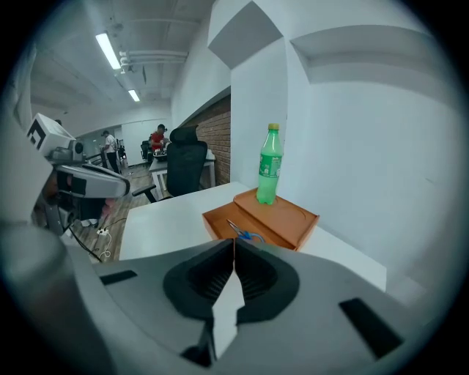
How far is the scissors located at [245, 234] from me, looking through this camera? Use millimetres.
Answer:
298 mm.
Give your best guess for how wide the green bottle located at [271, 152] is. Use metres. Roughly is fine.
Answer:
0.05 m.
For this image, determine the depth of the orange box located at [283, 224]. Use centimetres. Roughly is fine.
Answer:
26 cm.
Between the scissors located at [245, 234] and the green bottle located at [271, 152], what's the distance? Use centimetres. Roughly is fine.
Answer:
24 cm.
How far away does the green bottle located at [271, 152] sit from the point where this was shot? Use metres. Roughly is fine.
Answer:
0.27 m.
